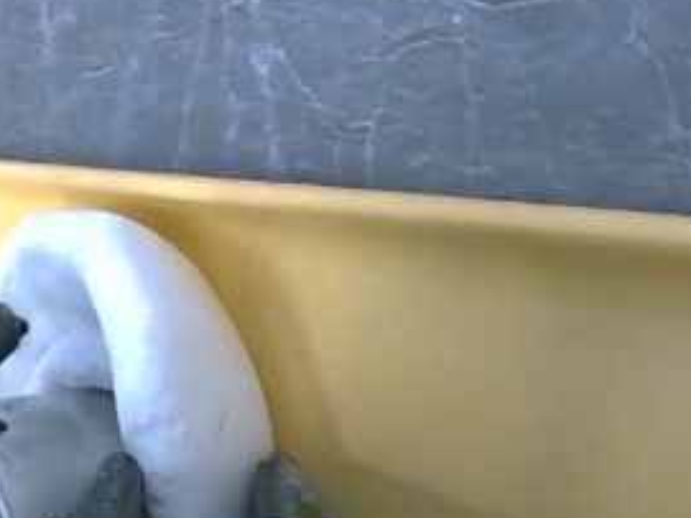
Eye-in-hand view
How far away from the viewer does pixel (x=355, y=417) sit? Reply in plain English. From the lens, pixel (x=355, y=417) is about 5.7 inches away.
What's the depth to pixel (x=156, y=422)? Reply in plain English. The camera is separated from pixel (x=156, y=422) by 5.5 inches.
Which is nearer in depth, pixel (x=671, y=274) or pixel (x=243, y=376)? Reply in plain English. Between pixel (x=243, y=376) and pixel (x=671, y=274), the nearer to the camera turns out to be pixel (x=671, y=274).
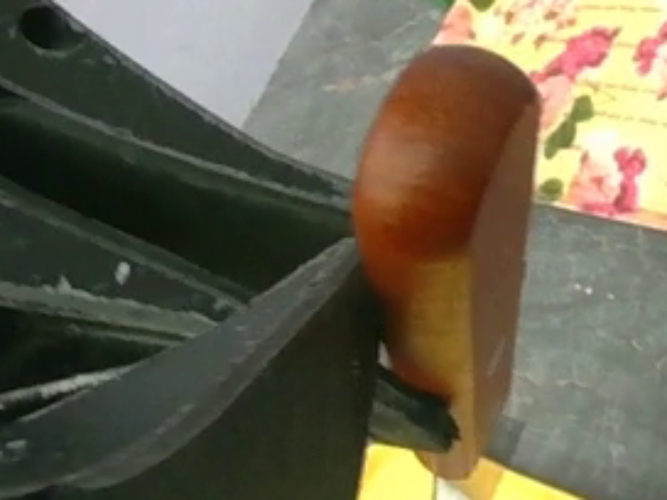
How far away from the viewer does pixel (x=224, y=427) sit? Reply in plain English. From the lens, pixel (x=224, y=427) is about 3.7 inches away.
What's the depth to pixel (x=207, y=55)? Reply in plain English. The camera is separated from pixel (x=207, y=55) by 33.8 inches.
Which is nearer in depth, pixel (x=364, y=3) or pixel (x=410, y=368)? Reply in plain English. Between pixel (x=410, y=368) and pixel (x=364, y=3), the nearer to the camera turns out to be pixel (x=410, y=368).
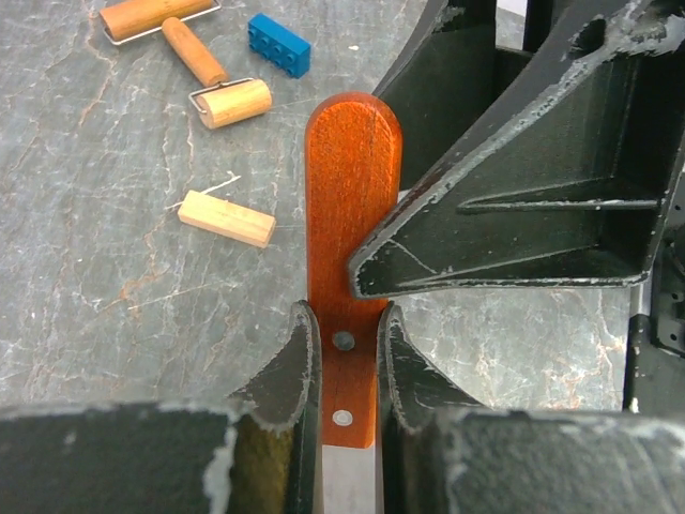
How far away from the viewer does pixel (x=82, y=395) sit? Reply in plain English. From the lens, pixel (x=82, y=395) is about 12.9 inches away.
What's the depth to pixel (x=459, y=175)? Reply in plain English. The camera is separated from pixel (x=459, y=175) by 4.4 inches.
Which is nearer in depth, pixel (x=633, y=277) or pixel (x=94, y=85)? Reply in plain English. Between pixel (x=94, y=85) and pixel (x=633, y=277), the nearer to the camera turns out to be pixel (x=633, y=277).
